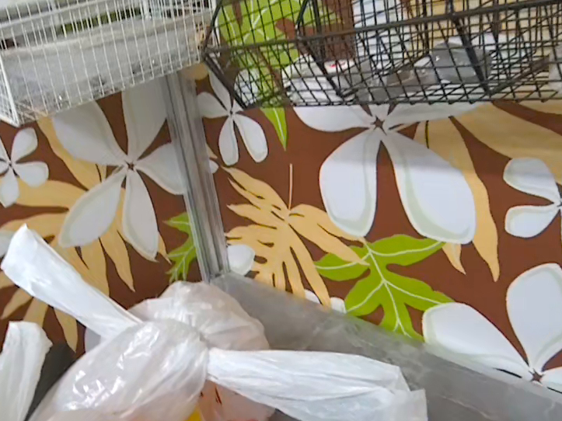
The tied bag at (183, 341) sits 40cm from the camera.
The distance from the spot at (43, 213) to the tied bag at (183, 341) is 37cm.
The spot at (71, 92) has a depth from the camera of 50cm.
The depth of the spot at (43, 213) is 66cm.
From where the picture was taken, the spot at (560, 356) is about 53cm away.
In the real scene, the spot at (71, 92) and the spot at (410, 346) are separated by 43cm, point to point.
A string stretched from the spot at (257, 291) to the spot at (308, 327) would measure 13cm.
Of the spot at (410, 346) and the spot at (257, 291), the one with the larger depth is the spot at (257, 291).
